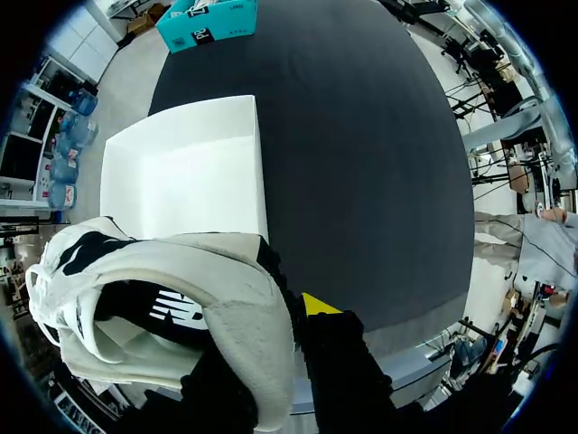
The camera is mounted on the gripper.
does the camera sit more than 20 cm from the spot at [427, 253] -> Yes.
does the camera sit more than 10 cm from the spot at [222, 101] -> Yes.
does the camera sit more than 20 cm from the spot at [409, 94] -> Yes.
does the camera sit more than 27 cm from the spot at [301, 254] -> Yes.
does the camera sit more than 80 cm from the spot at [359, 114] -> No.
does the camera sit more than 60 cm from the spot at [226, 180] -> No.
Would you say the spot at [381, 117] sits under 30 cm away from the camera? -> No.
